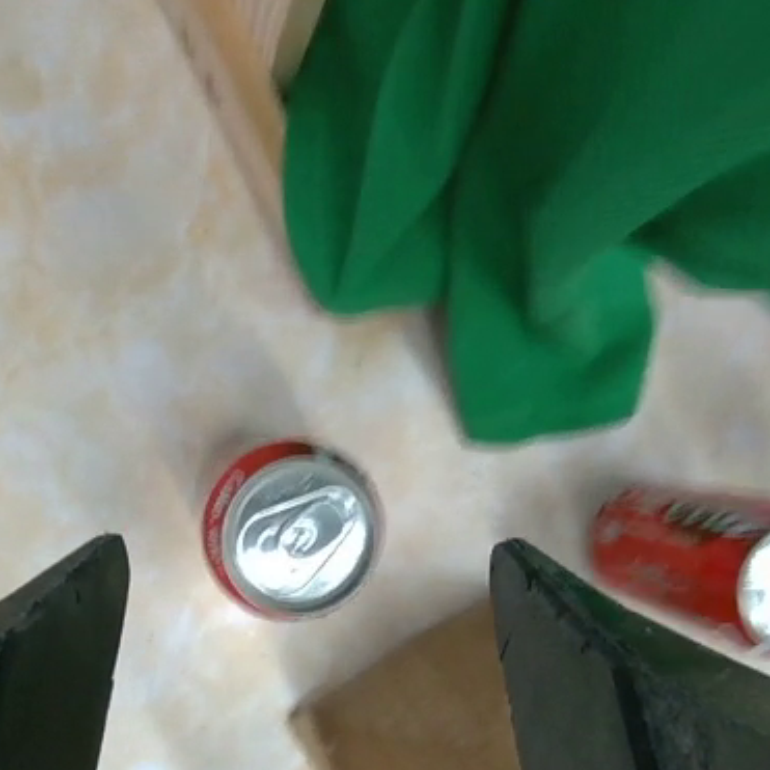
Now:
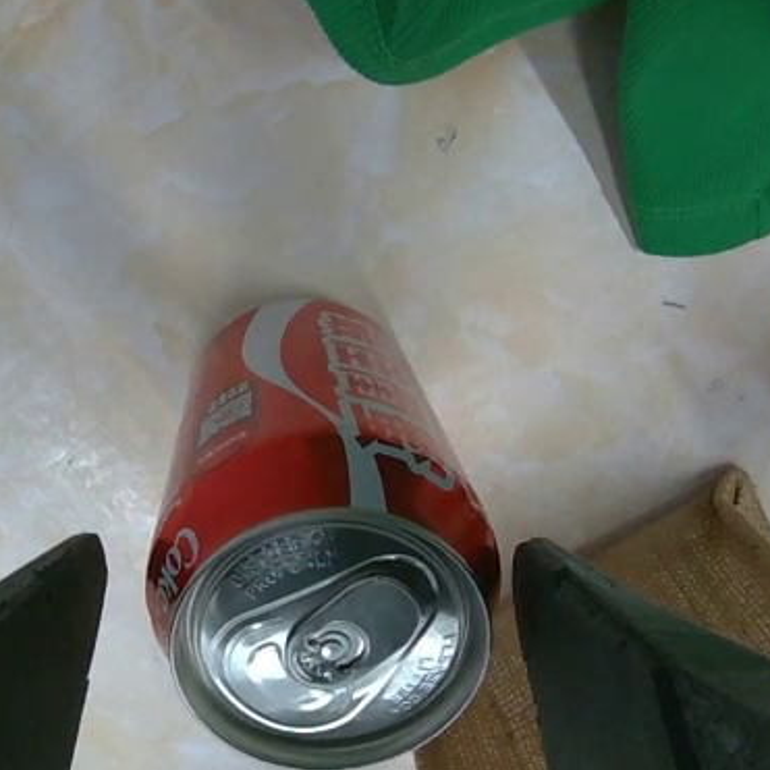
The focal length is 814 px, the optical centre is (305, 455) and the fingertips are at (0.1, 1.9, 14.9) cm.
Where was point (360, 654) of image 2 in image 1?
[314, 542]
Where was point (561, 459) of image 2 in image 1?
[417, 561]
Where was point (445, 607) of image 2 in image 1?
[358, 520]
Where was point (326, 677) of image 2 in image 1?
[296, 555]
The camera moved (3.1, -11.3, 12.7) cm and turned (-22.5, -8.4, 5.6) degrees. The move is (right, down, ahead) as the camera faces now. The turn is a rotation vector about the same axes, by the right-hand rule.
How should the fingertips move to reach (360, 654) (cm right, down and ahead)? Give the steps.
In image 1: (314, 542)
Lens distortion: small
Corrected for the turn = (314, 542) rotated by (22.5, 8.4, -5.6) degrees = (431, 207)
Parallax in y = 207 - 654 = -447 px
Pixels from centre = 207 - 455 = -248 px
Depth = (focal length * move down - pixels from centre * move ahead) / parallax = (814 * (-11.3) - (-248) * 12.7) / (-447) = (-9198.2 - (-3149.6)) / (-447) = -6048.6 / (-447) = 13.5 cm
Right of the camera = (x - centre x) * depth / focal length = (360 - 305) * 13.5 / 814 = 0.9 cm
Down from the camera = (y - centre y) * depth / focal length = (654 - 455) * 13.5 / 814 = 3.3 cm
Offset = (right, down, depth) - fingertips = (0.9, 3.3, 13.5) - (0.1, 1.9, 14.9) = (0.8, 1.4, -1.4) cm
Between the fingers? yes
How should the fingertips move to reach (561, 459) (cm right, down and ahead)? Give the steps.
In image 1: (417, 561)
Lens distortion: small
Corrected for the turn = (417, 561) rotated by (22.5, 8.4, -5.6) degrees = (543, 215)
Parallax in y = 215 - 459 = -244 px
Pixels from centre = 215 - 455 = -240 px
Depth = (focal length * move down - pixels from centre * move ahead) / parallax = (814 * (-11.3) - (-240) * 12.7) / (-244) = (-9198.2 - (-3048)) / (-244) = -6150.2 / (-244) = 25.2 cm
Right of the camera = (x - centre x) * depth / focal length = (561 - 305) * 25.2 / 814 = 7.9 cm
Down from the camera = (y - centre y) * depth / focal length = (459 - 455) * 25.2 / 814 = 0.1 cm
Offset = (right, down, depth) - fingertips = (7.9, 0.1, 25.2) - (0.1, 1.9, 14.9) = (7.8, -1.8, 10.3) cm
Between the fingers? no
